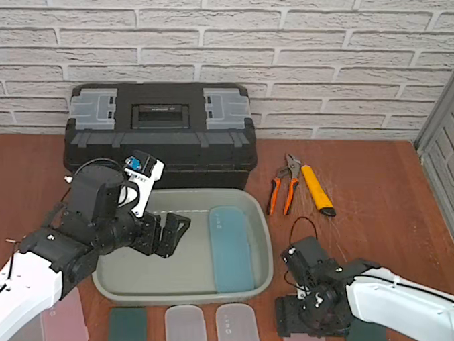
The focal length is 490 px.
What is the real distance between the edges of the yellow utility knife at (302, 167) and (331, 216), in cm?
14.0
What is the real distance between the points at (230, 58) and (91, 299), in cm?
60.2
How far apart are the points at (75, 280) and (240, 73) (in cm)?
70.8
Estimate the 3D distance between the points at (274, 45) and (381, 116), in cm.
36.3
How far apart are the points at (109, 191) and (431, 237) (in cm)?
78.1
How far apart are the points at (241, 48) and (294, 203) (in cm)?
36.7
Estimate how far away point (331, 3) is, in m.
0.984
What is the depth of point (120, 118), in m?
1.036
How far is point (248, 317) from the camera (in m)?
0.928
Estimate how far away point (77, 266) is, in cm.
58.7
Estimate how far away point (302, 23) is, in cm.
102.0
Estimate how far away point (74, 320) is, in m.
0.923
